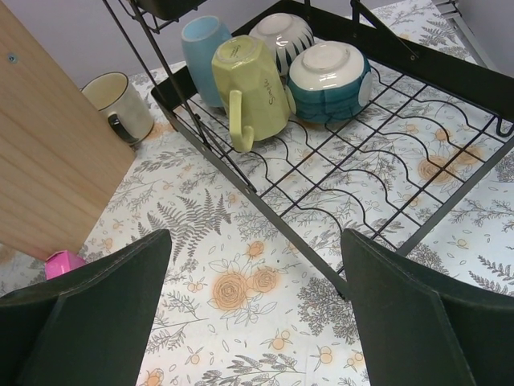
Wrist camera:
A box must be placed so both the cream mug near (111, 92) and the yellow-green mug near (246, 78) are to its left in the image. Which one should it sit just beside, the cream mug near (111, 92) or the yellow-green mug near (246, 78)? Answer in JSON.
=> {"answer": "the yellow-green mug"}
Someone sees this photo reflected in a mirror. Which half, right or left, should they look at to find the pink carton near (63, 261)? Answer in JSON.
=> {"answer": "right"}
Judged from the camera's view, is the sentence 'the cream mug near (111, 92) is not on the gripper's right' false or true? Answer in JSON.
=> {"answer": "true"}
